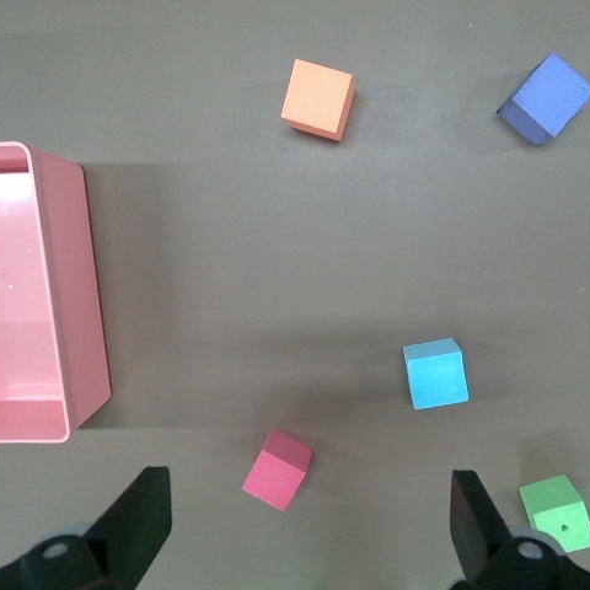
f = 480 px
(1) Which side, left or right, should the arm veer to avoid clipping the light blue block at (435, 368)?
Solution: left
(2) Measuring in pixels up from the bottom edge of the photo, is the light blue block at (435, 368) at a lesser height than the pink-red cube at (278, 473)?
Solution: no
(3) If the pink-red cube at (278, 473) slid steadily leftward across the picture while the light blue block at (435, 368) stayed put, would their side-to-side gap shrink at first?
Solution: no
